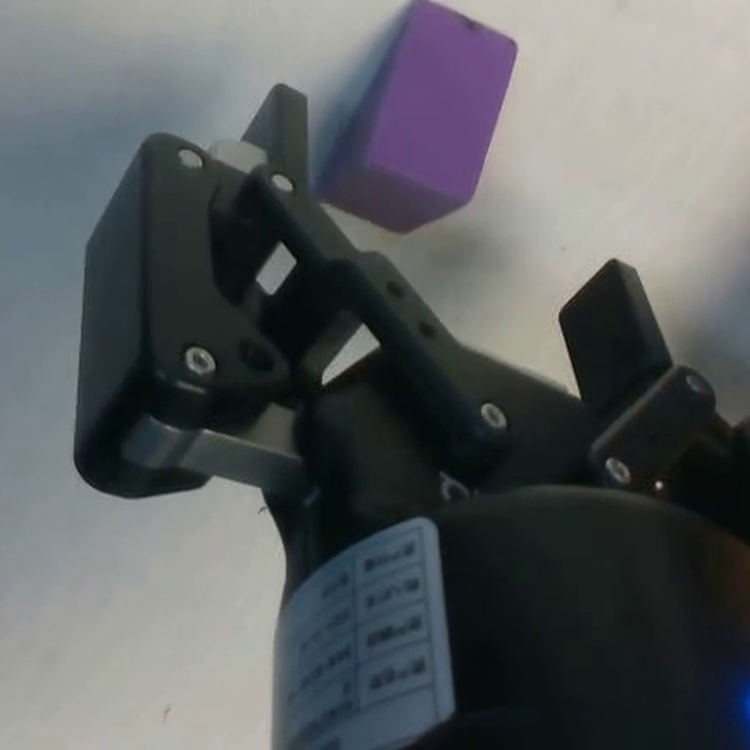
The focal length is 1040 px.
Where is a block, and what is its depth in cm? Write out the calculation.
Position in the image: (404, 164)
Endpoints: (377, 223), (477, 24)
Size in the image = sqrt((477 - 377)^2 + (223 - 24)^2) = 223 px
True size ≈ 5.6 cm
Distance from the camera = focal length * true size / size in the image = 1040 * 5.6 / 223 = 26.1 cm
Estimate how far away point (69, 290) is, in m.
0.30
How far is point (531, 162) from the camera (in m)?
0.28
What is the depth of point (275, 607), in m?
0.39
